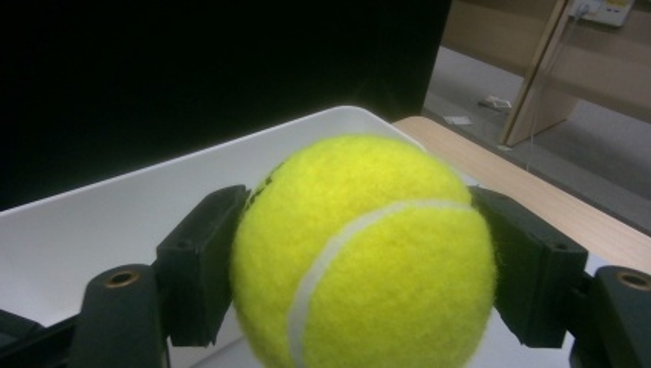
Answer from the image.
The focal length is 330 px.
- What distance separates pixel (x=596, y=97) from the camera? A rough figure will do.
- Approximately 1283 mm
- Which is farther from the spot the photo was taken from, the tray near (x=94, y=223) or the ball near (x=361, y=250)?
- The tray
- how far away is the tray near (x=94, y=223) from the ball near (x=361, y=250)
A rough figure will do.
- Approximately 217 mm
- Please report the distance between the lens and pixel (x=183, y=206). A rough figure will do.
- Approximately 240 mm
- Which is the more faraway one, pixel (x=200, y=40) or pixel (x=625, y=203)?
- Pixel (x=625, y=203)
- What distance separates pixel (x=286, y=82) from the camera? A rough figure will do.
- Approximately 1230 mm
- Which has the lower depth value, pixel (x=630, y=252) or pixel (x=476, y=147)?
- Pixel (x=630, y=252)
